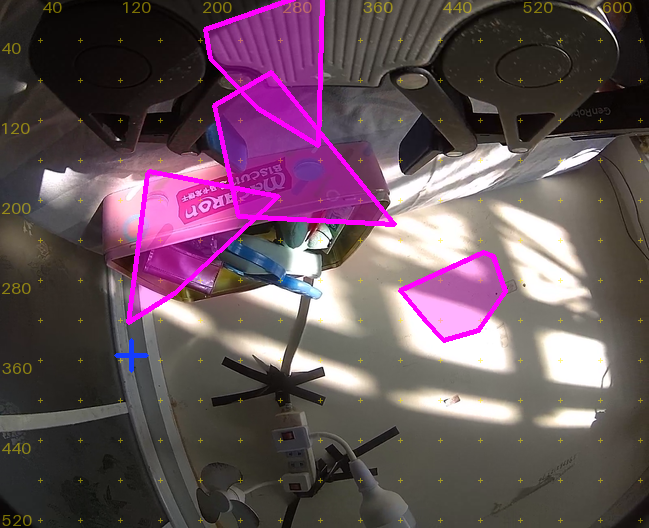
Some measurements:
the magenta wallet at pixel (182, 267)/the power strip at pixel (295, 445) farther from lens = The power strip
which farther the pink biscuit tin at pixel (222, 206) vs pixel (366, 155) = Pixel (366, 155)
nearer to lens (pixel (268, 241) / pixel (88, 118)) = Pixel (88, 118)
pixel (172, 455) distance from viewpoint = 43.6 centimeters
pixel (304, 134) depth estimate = 27.2 centimeters
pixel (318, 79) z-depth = 5.7 centimeters
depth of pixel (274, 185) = 27.4 centimeters
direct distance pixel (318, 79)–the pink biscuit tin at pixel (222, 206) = 22.2 centimeters
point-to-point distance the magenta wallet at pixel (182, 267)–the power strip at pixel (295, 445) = 34.2 centimeters
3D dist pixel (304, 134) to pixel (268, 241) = 12.8 centimeters
